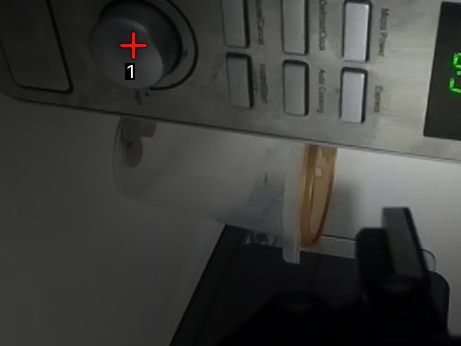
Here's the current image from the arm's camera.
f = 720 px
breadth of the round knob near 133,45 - 3.0 centimeters.
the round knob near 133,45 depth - 25.1 centimeters.
